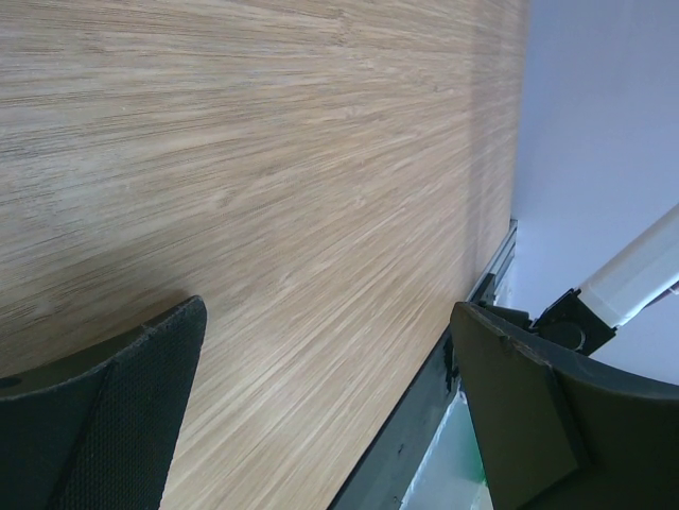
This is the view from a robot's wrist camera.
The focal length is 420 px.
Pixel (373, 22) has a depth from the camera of 230 millimeters.
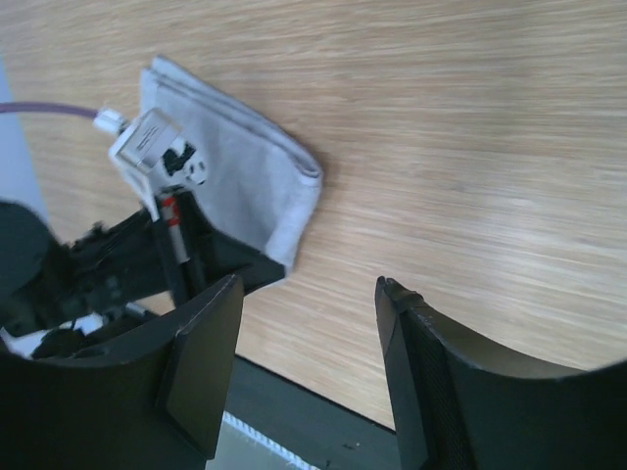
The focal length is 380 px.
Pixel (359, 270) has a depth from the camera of 332 millimeters.
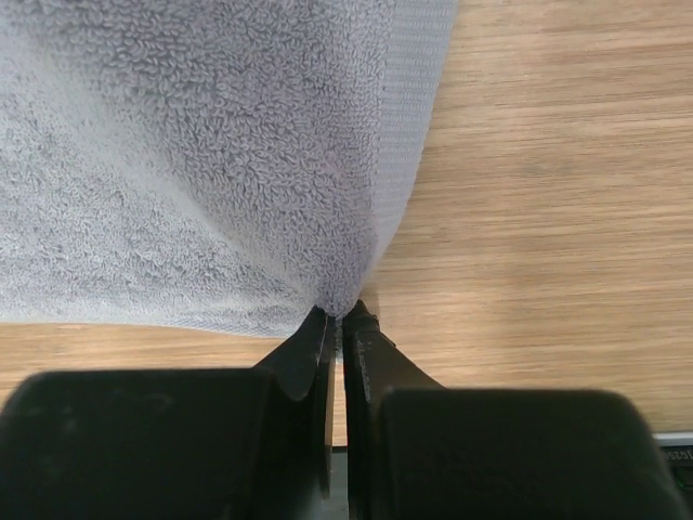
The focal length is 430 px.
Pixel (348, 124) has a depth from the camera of 118 millimeters.
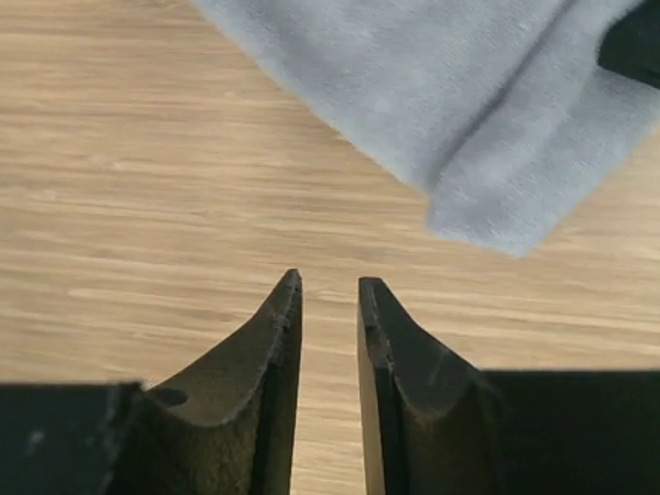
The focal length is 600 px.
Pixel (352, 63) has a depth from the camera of 210 millimeters.
